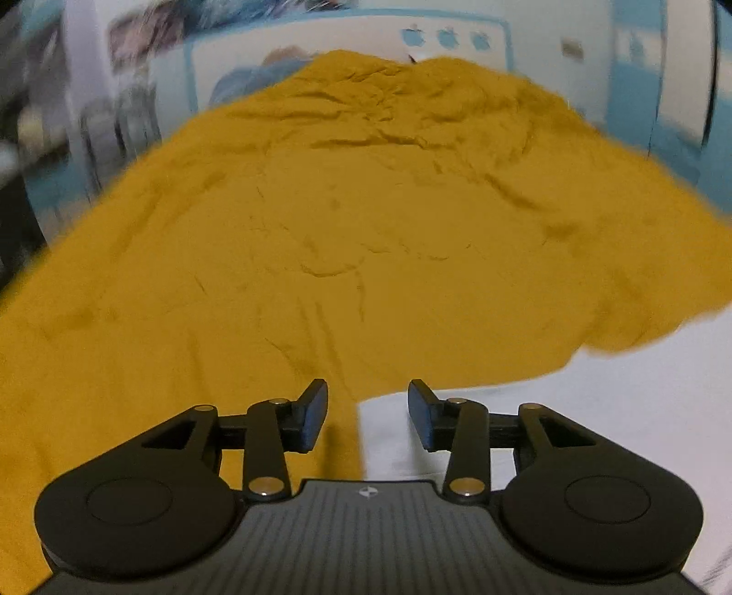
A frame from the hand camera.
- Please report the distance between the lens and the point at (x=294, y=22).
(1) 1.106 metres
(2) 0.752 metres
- 1
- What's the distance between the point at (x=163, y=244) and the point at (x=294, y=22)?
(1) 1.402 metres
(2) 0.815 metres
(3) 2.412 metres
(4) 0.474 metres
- 1
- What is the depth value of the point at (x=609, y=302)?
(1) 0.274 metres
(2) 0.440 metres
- 1
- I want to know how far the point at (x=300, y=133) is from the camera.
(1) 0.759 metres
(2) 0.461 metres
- 1
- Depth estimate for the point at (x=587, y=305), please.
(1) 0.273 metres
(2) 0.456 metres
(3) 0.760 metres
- 1
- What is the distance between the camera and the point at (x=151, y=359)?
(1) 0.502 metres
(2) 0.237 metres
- 2
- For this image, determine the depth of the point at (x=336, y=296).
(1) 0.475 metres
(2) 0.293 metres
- 2
